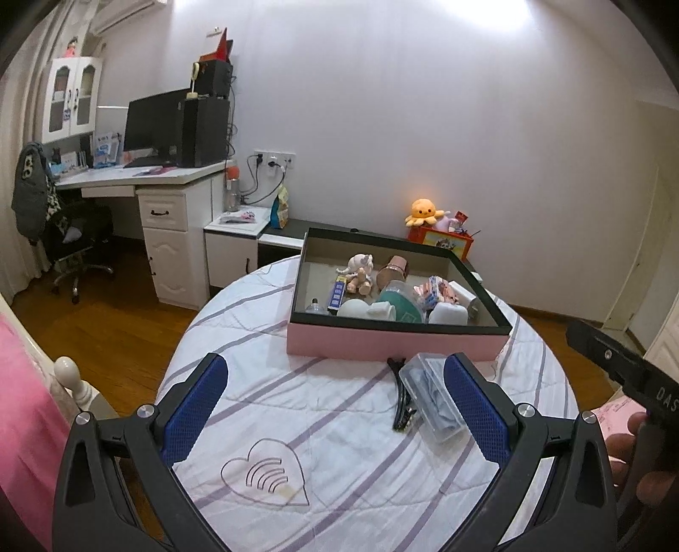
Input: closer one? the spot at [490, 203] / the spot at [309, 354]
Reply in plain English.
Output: Between the spot at [490, 203] and the spot at [309, 354], the one that comes first in depth is the spot at [309, 354].
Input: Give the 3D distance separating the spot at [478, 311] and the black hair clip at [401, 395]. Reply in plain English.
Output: Straight-line distance, the spot at [478, 311] to the black hair clip at [401, 395]: 20.8 centimeters.
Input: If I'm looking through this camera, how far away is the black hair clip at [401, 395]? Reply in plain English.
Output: The distance between the lens and the black hair clip at [401, 395] is 24.0 centimeters.
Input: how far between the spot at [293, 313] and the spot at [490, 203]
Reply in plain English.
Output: In the real scene, the spot at [293, 313] and the spot at [490, 203] are separated by 162.4 centimeters, point to point.
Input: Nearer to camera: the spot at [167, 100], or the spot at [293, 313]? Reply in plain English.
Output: Between the spot at [167, 100] and the spot at [293, 313], the one closer to the camera is the spot at [293, 313].
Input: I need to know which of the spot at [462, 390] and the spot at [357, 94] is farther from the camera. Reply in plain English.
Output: Of the spot at [462, 390] and the spot at [357, 94], the more distant from the viewpoint is the spot at [357, 94].
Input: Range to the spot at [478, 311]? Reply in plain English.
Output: The camera sees the spot at [478, 311] at a depth of 36.0 centimeters.
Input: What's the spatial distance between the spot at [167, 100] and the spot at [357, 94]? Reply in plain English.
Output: As the crow flies, the spot at [167, 100] to the spot at [357, 94] is 110.6 centimeters.
